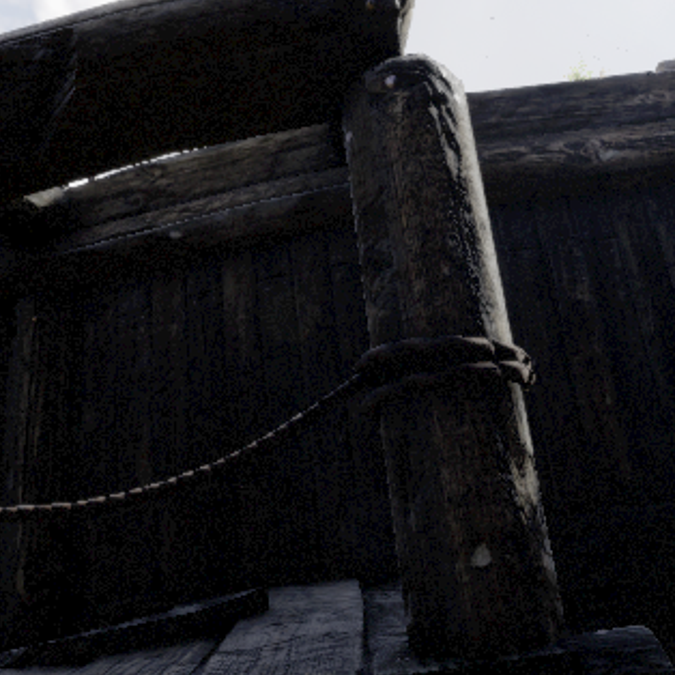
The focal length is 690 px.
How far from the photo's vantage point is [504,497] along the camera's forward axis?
1.79m

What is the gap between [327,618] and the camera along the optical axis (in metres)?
2.42

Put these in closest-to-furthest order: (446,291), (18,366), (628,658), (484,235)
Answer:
(628,658)
(446,291)
(484,235)
(18,366)

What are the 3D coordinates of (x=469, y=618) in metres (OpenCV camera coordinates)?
(0.34, 0.72, 1.71)

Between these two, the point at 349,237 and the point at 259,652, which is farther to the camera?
the point at 349,237

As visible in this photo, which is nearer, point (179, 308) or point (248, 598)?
point (248, 598)

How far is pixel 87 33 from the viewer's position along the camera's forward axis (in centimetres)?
232

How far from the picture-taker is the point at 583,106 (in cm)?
483

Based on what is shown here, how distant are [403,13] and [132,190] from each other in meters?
2.48

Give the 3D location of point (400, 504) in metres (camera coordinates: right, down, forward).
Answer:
(0.18, 0.48, 1.92)

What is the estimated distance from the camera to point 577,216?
457 centimetres

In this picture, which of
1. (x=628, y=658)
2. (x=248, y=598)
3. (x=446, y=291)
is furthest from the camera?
(x=248, y=598)

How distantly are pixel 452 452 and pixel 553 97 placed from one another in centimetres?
375

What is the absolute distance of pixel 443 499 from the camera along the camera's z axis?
1821 mm

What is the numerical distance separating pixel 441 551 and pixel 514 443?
36 cm

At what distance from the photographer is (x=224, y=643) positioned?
2.23 metres

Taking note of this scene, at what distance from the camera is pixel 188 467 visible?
4.13 meters

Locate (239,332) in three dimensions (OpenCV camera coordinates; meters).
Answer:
(-0.62, -0.02, 4.39)

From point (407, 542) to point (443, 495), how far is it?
180 mm

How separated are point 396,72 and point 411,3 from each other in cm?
104

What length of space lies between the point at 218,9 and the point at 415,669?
2055 millimetres

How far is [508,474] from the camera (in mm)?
1841

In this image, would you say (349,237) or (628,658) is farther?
(349,237)
